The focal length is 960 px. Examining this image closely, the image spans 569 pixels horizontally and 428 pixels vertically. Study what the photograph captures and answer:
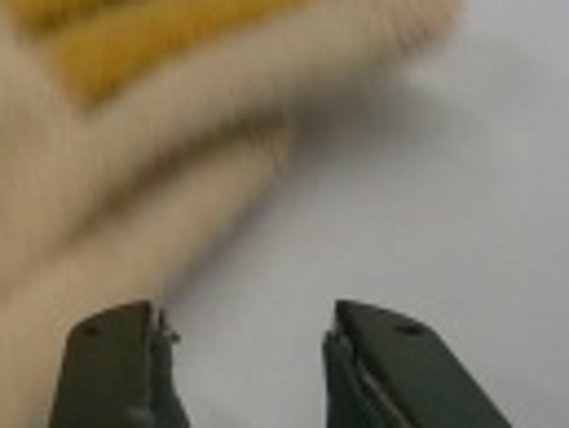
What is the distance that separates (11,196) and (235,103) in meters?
0.04

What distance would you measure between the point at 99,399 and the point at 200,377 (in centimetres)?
5.8

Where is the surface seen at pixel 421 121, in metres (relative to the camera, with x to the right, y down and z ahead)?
(0.022, -0.015, 0.170)

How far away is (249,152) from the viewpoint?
15.6 cm

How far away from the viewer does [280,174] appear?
16.0cm

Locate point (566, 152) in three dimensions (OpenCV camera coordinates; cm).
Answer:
(4.5, -0.9, 16.6)

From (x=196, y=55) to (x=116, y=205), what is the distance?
0.097ft

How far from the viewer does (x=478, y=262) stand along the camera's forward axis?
5.99 inches

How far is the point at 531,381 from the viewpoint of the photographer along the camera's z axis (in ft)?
0.46

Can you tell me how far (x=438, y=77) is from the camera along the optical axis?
17.7 cm

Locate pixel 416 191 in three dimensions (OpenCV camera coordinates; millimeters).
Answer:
(21, -3, 161)

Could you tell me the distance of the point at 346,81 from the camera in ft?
0.54

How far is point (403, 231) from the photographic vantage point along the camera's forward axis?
15.6 centimetres

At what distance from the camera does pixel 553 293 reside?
149 mm

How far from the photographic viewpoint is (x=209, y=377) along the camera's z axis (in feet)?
0.45
